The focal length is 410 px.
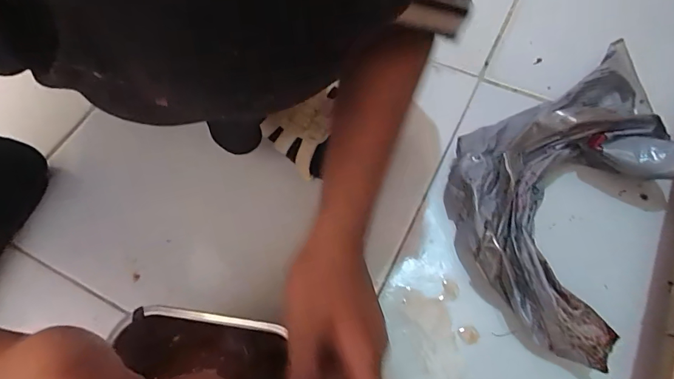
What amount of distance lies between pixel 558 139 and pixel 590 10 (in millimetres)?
451

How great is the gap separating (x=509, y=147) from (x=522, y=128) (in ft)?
0.071

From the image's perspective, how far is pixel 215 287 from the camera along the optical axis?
0.446m

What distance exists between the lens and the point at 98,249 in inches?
17.57

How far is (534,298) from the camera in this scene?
1.074 feet

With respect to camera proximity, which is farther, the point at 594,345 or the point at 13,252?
the point at 13,252

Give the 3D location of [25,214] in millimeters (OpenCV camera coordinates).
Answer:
(-329, 26, 460)

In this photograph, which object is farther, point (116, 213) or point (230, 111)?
point (116, 213)

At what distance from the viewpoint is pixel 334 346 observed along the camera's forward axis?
0.254 meters

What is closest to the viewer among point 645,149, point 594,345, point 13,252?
point 594,345

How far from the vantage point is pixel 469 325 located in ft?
1.201

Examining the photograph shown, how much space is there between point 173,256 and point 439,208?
28.3 centimetres

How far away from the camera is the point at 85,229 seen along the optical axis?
17.81 inches

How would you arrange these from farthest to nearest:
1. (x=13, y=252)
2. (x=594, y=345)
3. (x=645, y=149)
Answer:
(x=13, y=252), (x=645, y=149), (x=594, y=345)

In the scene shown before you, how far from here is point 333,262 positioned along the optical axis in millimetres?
263

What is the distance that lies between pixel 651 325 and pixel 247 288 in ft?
1.235

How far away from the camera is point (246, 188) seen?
46.5 centimetres

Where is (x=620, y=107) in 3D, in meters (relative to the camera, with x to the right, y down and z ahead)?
(0.305, -0.088, 0.425)

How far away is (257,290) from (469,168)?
0.253m

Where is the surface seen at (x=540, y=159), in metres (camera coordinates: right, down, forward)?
(0.195, -0.029, 0.385)

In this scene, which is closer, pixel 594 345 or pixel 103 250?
pixel 594 345

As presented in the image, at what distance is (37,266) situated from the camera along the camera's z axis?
0.438 meters

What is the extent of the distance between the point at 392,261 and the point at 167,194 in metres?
0.254
